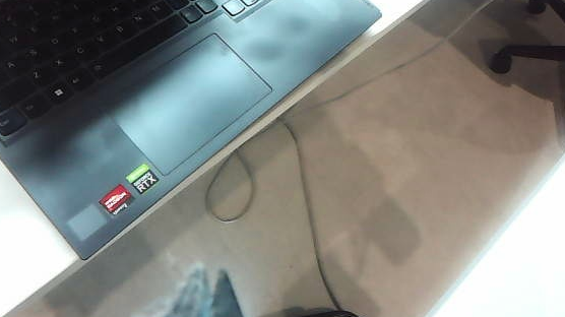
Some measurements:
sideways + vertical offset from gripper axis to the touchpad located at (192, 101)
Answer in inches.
left 1.7 inches / down 4.0 inches

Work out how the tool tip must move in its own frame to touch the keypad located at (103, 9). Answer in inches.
left 4.8 inches / down 1.7 inches / forward 12.6 inches

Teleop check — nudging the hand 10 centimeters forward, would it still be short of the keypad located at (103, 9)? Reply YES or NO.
YES

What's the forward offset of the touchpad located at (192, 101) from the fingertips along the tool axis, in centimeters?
26.2 centimeters

